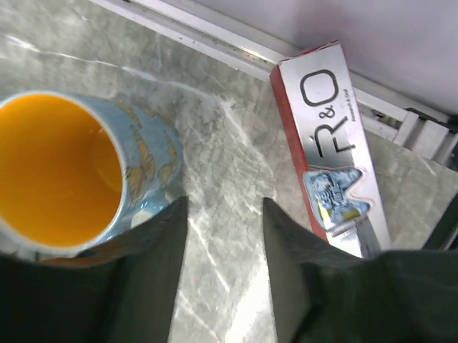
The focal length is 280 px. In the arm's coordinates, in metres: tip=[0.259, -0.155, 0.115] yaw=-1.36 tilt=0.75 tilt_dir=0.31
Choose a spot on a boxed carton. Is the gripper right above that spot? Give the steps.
Boxed carton: pixel (313, 92)
Going straight down, the gripper lands at: (241, 175)
Gap right in the image: about 0.056 m
Gap up in the image: about 0.066 m
Image right, in the arm's axes = (cos(yaw), sin(yaw)) = (cos(-1.36), sin(-1.36)) = (0.209, -0.978)
Image up, in the arm's axes = (-sin(yaw), cos(yaw)) = (0.978, 0.209)
Move = gap right * image right + gap up * image up = 0.056 * (0.209, -0.978) + 0.066 * (0.978, 0.209) = (0.076, -0.041) m
Goal = tip + move = (0.259, -0.155) + (0.076, -0.041) = (0.335, -0.196) m
Distance to move = sqrt(0.076^2 + (-0.041)^2) = 0.086 m
Lined up (within 0.02 m)? 0.086 >= 0.02, so no
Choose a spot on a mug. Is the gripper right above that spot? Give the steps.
Mug: pixel (88, 162)
Going straight down, the gripper lands at: (241, 175)
Gap right in the image: about -0.127 m
Gap up in the image: about 0.013 m
Image right, in the arm's axes = (cos(yaw), sin(yaw)) = (cos(-1.36), sin(-1.36)) = (0.209, -0.978)
Image up, in the arm's axes = (-sin(yaw), cos(yaw)) = (0.978, 0.209)
Move = gap right * image right + gap up * image up = -0.127 * (0.209, -0.978) + 0.013 * (0.978, 0.209) = (-0.014, 0.127) m
Goal = tip + move = (0.259, -0.155) + (-0.014, 0.127) = (0.245, -0.028) m
Distance to move = sqrt((-0.014)^2 + 0.127^2) = 0.128 m
Lined up (within 0.02 m)? 0.128 >= 0.02, so no
